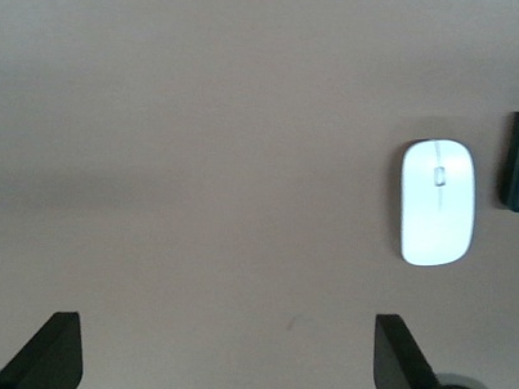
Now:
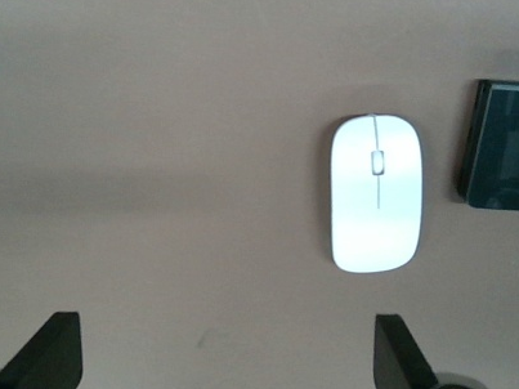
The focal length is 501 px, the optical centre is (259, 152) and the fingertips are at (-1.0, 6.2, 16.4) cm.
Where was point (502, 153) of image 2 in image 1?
out of view
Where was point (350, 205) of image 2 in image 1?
[418, 210]
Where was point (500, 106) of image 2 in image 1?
out of view
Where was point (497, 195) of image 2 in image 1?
out of view
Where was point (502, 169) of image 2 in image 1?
out of view
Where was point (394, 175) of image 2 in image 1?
[452, 187]
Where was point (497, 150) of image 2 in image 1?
out of view
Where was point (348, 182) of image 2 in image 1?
[416, 191]
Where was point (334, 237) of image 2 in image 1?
[403, 236]
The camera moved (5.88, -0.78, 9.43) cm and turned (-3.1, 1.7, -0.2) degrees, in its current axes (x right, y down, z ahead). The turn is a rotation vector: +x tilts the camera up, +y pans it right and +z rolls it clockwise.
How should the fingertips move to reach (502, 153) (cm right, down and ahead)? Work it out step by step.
In image 1: out of view, so can't triangulate
Depth ~ 31.5 cm
Right of the camera ~ 15.5 cm
Down from the camera ~ 0.1 cm
Offset = (right, down, depth) - fingertips = (15.5, 0.1, 31.5) - (-1.0, 6.2, 16.4) = (16.5, -6.1, 15.1) cm
Between the fingers? no
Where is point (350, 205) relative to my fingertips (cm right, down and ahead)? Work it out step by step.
In image 1: (418, 210)
Lens distortion: small
Without the rotation = (418, 210) rotated by (3.1, -1.7, 0.2) degrees = (401, 183)
Shift in x = 401 - 350 = 51 px
Pixels from centre = 401 - 259 = 142 px
Depth = (focal length * move right - pixels from centre * move ahead) / shift = (501 * 5.88 - 142 * 9.43) / 51 = (2945.88 - 1339.06) / 51 = 1606.82 / 51 = 31.5 cm
Right of the camera = (x - centre x) * depth / focal length = (350 - 259) * 31.5 / 501 = 5.7 cm
Down from the camera = (y - centre y) * depth / focal length = (205 - 152) * 31.5 / 501 = 3.3 cm
Offset = (right, down, depth) - fingertips = (5.7, 3.3, 31.5) - (-1.0, 6.2, 16.4) = (6.7, -2.9, 15.1) cm
Between the fingers? no
